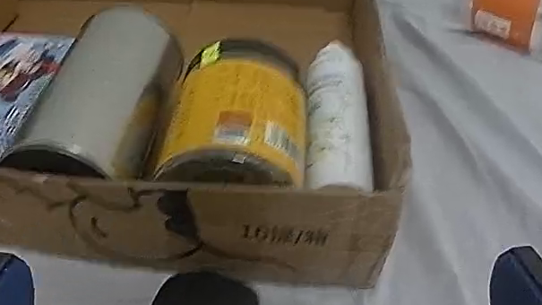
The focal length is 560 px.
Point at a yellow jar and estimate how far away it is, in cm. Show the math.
Location: (236, 112)
Edges: (172, 110), (306, 115)
Size in the image = √((306 − 172)² + (115 − 110)²) = 134 px
Physical size ≈ 6.8 cm
Distance = focal length × physical size / size in the image = 560 × 6.8 / 134 = 28.4 cm
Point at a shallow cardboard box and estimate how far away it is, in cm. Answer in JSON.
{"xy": [304, 251], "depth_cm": 26.1}
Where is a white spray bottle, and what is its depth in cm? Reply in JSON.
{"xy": [337, 117], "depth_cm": 31.4}
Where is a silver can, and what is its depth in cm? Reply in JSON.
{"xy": [107, 94], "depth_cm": 29.2}
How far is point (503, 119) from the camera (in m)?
0.407
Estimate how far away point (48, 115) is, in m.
0.271
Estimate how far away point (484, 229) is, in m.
0.313
